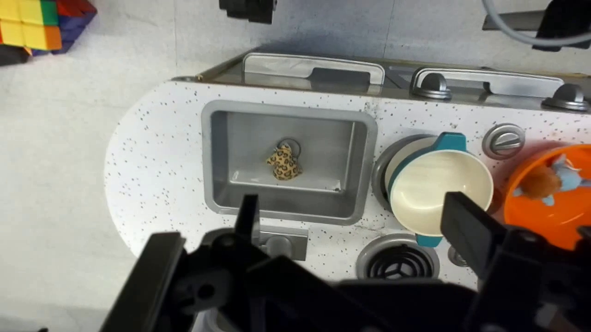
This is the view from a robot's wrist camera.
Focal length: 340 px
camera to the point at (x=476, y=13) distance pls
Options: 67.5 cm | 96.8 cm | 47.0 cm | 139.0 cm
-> 96.8 cm
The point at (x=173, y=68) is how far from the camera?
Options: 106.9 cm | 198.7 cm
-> 106.9 cm
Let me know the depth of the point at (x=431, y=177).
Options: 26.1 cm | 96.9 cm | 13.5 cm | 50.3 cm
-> 50.3 cm
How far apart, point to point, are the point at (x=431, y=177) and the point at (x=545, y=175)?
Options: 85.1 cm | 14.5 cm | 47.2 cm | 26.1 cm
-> 14.5 cm
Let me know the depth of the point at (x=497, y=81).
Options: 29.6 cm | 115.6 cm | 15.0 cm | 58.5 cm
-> 58.5 cm
